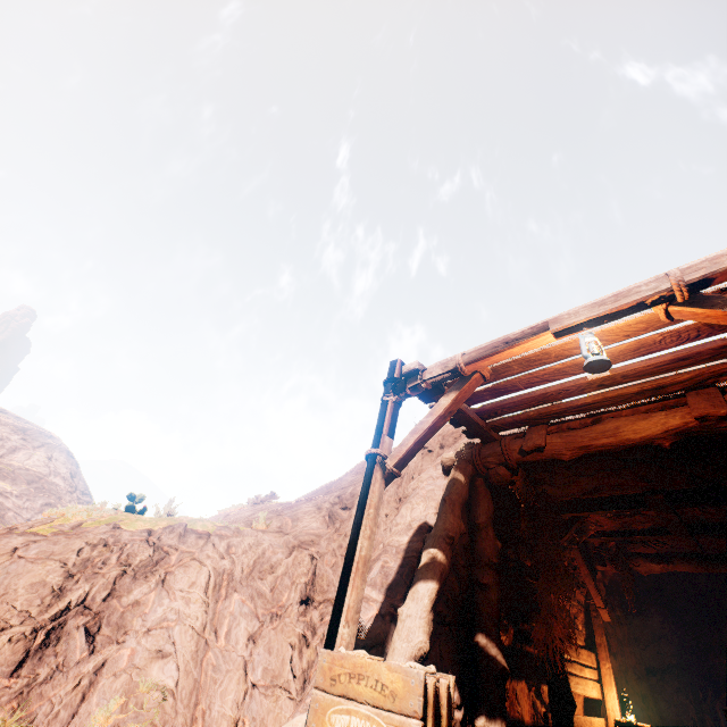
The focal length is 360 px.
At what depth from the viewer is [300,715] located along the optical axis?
3.91 meters

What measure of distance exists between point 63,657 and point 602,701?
1108cm

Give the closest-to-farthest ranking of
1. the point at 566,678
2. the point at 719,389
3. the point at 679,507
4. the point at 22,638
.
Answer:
the point at 22,638 → the point at 719,389 → the point at 566,678 → the point at 679,507

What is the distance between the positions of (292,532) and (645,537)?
7.50 meters

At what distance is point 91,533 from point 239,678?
9.44 ft

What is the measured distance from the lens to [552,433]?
19.5 feet

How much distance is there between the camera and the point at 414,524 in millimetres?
5914

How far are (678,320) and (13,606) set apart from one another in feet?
24.9

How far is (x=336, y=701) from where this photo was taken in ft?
10.2

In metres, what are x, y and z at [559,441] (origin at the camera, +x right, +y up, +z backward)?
(2.99, -1.19, -5.54)

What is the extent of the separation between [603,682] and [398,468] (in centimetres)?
716

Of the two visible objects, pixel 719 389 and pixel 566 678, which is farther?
pixel 566 678

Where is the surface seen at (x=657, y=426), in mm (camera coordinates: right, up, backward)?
(3866, -830, -4785)

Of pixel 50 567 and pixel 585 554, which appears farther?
pixel 585 554

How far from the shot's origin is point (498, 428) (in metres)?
6.21

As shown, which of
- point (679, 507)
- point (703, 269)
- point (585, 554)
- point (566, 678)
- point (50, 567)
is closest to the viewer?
point (703, 269)

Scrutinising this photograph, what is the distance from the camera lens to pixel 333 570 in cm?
636

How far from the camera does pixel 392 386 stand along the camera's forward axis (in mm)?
5398

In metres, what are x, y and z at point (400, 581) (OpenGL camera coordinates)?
(0.50, -2.97, -4.97)

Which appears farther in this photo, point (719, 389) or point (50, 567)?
point (719, 389)

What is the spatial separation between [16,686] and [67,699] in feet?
1.39

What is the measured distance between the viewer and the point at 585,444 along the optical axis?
5289 mm

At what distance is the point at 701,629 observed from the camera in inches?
489
